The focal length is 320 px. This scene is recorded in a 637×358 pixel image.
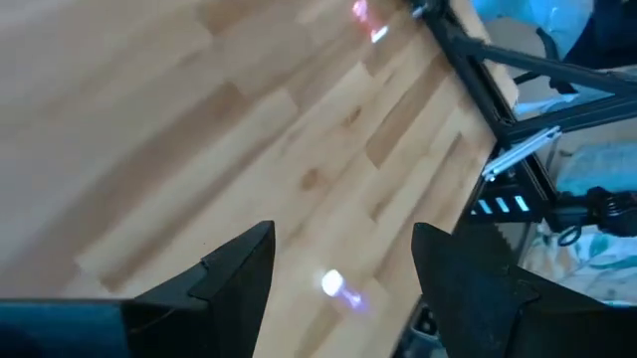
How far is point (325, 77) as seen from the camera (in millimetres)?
442

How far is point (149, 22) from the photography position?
32.8 centimetres

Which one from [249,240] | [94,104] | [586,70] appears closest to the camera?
[249,240]

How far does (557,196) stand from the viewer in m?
0.716

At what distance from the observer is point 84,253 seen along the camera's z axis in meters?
0.275

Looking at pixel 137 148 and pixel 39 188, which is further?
pixel 137 148

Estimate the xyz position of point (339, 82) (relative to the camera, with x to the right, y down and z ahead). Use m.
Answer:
(0.027, -0.141, 0.455)

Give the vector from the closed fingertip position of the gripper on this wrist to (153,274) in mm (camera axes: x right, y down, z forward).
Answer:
(-167, 69, 191)

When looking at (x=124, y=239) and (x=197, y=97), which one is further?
(x=197, y=97)

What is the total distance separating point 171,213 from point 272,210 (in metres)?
0.107

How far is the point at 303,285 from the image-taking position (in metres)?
0.382

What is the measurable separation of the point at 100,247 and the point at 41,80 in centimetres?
15.2

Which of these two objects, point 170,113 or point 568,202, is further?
point 568,202

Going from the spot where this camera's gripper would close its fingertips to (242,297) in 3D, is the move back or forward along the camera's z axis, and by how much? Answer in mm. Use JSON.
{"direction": "back", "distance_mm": 38}

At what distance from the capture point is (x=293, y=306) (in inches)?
14.64

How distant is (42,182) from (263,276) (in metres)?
0.280

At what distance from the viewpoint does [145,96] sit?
317 mm

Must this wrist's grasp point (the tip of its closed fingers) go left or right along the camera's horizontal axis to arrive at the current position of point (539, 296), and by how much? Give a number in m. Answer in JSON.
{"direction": "right", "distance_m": 0.032}

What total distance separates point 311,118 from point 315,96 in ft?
0.106

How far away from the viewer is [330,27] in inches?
18.13

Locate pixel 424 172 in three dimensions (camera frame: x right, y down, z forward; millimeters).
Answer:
(169, -15, 526)

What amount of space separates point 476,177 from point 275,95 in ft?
1.380

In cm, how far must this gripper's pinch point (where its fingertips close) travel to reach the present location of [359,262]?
33.6

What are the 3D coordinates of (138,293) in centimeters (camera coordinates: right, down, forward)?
(-16.6, 10.3, 29.2)

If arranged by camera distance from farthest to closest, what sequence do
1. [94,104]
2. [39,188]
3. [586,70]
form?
[586,70]
[94,104]
[39,188]

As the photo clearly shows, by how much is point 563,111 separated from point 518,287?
647mm

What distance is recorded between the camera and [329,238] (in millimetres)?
412
